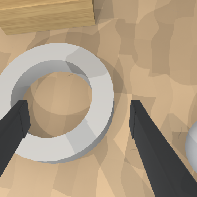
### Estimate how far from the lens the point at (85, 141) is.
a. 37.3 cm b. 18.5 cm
b.

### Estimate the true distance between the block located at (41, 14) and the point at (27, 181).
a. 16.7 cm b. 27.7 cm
a.

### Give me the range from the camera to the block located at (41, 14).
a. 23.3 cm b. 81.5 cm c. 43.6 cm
a.

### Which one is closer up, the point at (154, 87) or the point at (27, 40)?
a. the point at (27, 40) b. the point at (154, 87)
b.

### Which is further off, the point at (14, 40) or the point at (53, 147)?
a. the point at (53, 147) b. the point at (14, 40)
b.

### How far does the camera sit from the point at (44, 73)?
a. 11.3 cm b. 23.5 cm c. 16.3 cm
b.

